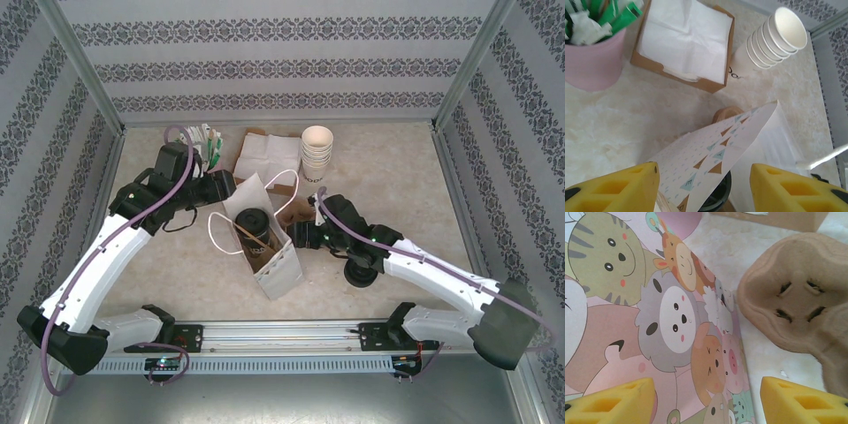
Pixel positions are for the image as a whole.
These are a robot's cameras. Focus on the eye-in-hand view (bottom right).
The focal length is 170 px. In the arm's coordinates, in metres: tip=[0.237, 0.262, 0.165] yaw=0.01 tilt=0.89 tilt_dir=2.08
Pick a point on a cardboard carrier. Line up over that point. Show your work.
Cardboard carrier: at (795, 309)
Where the gripper would land: (767, 378)
Error right in the picture ≈ 0.044 m
Error up in the picture ≈ 0.075 m
Picture right, in the arm's axes = (cos(yaw), sin(yaw)) = (cos(0.01), sin(0.01)) = (1.000, 0.010)
Picture up, in the arm's axes = (-sin(yaw), cos(yaw)) = (-0.010, 1.000)
Move = error right * picture right + error up * picture up = 0.044 * (1.000, 0.010) + 0.075 * (-0.010, 1.000) = (0.043, 0.075) m
Target = tip + move = (0.237, 0.262) + (0.043, 0.075) = (0.280, 0.337) m
Distance to move = sqrt(0.043^2 + 0.075^2) = 0.086 m
Lined up to begin with (within 0.02 m)? 0.086 >= 0.02, so no
